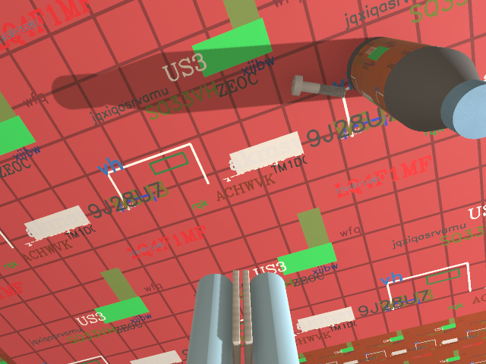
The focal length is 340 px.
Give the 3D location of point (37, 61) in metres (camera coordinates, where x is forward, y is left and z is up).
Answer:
(0.336, 0.201, 0.118)

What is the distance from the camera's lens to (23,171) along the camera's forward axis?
1.277 feet

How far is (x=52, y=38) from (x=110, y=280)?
30.1cm

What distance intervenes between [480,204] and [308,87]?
0.26 m

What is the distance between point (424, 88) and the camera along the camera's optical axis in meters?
0.21

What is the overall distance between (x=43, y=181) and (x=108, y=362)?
31.5cm

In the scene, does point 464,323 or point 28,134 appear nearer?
point 28,134

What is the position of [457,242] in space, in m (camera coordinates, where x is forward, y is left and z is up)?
(0.427, -0.267, -0.076)

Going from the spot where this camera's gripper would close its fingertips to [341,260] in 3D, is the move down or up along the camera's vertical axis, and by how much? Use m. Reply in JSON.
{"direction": "down", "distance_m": 0.066}

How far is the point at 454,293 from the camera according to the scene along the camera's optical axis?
46.4cm

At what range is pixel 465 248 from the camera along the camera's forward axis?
0.43m

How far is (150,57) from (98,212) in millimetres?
195

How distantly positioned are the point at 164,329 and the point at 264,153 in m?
0.31

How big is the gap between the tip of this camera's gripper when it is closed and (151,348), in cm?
47.5

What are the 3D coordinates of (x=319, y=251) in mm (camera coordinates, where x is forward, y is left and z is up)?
(435, -97, -88)

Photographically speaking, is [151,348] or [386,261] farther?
[151,348]

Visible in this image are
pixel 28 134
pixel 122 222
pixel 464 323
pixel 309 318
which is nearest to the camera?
pixel 28 134

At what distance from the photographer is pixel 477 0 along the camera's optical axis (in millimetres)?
309

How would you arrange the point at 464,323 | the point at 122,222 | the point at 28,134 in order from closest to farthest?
the point at 28,134 → the point at 122,222 → the point at 464,323

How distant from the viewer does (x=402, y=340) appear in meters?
1.65

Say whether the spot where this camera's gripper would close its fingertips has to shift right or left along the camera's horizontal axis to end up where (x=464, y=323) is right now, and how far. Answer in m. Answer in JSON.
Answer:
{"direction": "right", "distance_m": 1.029}

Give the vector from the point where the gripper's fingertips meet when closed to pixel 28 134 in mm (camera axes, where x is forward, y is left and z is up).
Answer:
(250, 231, 87)

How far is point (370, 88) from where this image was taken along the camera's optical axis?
27.5cm

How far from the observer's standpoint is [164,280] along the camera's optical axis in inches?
18.06

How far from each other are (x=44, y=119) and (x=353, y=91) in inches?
12.69

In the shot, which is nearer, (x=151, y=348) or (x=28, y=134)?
(x=28, y=134)

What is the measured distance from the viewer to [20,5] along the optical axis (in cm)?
31.4
